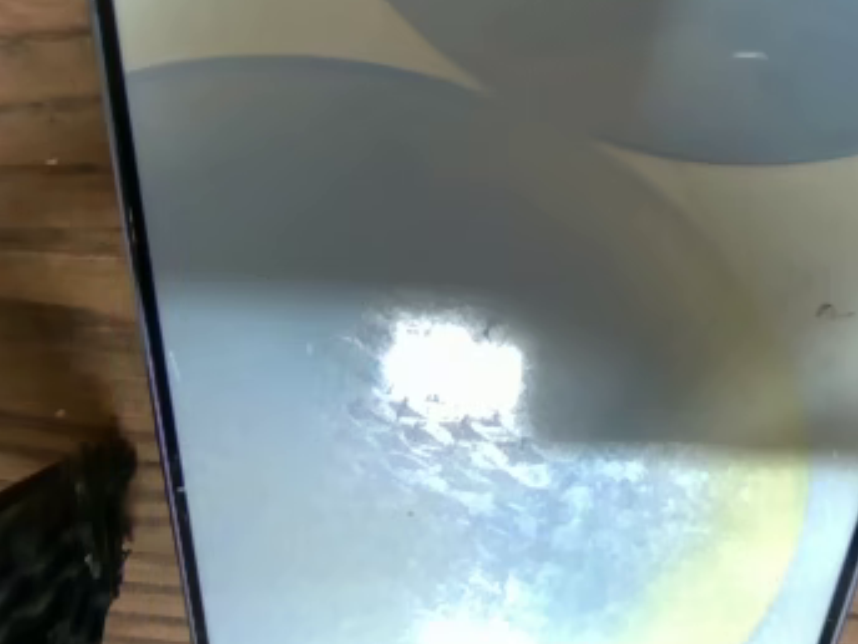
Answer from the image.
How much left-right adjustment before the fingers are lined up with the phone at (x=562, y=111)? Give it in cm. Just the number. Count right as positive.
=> +0.5
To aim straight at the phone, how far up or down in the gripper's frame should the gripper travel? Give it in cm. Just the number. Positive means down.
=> -5.0
